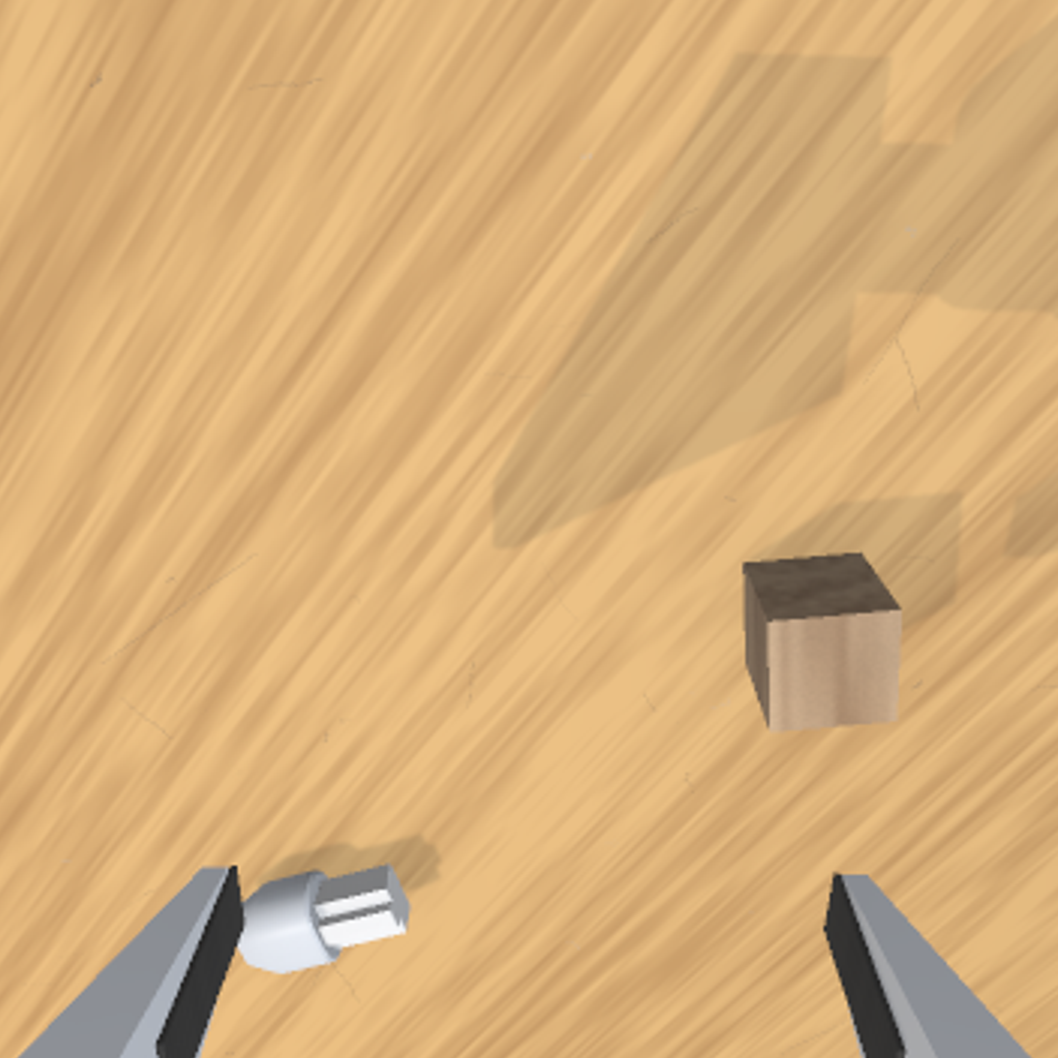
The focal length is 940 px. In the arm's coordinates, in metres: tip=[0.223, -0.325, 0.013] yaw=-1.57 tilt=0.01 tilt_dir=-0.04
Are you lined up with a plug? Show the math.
Plug: pixel (320, 918)
Spot straight below the gripper: (541, 669)
Error right in the picture ≈ -0.042 m
Error up in the picture ≈ -0.051 m
Picture right, in the arm's axes = (cos(yaw), sin(yaw)) = (cos(-1.57), sin(-1.57)) = (0.001, -1.000)
Picture up, in the arm's axes = (-sin(yaw), cos(yaw)) = (1.000, 0.001)
Move = error right × picture right + error up × picture up = -0.042 × (0.001, -1.000) + (-0.051) × (1.000, 0.001) = (-0.051, 0.042) m
Target = tip + move = (0.223, -0.325) + (-0.051, 0.042) = (0.172, -0.283) m
Length of the move = √((-0.051)² + 0.042²) = 0.066 m
Lined up (within 0.02 m)? 0.066 ≥ 0.02, so no
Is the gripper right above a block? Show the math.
Block: pixel (822, 641)
Spot straight below the gripper: (541, 669)
Error right in the picture ≈ 0.044 m
Error up in the picture ≈ 0.020 m
Picture right, in the arm's axes = (cos(yaw), sin(yaw)) = (cos(-1.57), sin(-1.57)) = (0.001, -1.000)
Picture up, in the arm's axes = (-sin(yaw), cos(yaw)) = (1.000, 0.001)
Move = error right × picture right + error up × picture up = 0.044 × (0.001, -1.000) + 0.020 × (1.000, 0.001) = (0.020, -0.044) m
Target = tip + move = (0.223, -0.325) + (0.020, -0.044) = (0.243, -0.369) m
Length of the move = √(0.020² + (-0.044)²) = 0.048 m
Lined up (within 0.02 m)? 0.048 ≥ 0.02, so no
